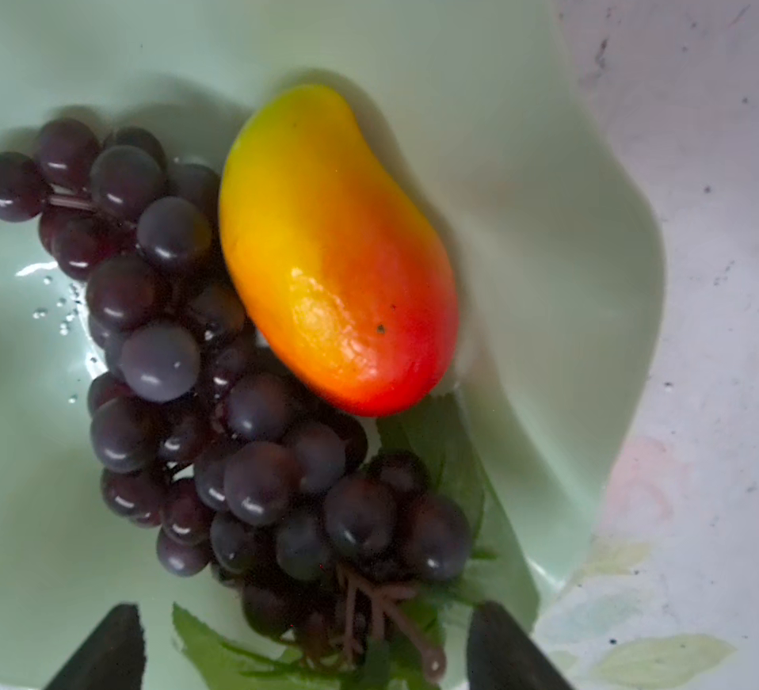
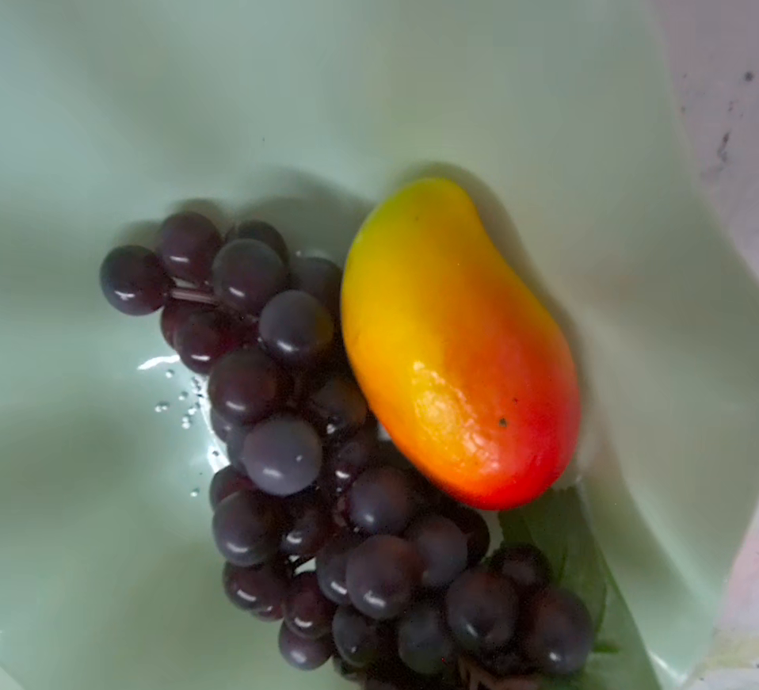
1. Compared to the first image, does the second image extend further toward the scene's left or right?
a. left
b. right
a
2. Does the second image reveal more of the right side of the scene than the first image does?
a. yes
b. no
b
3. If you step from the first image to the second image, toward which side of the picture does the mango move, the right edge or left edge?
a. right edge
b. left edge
a
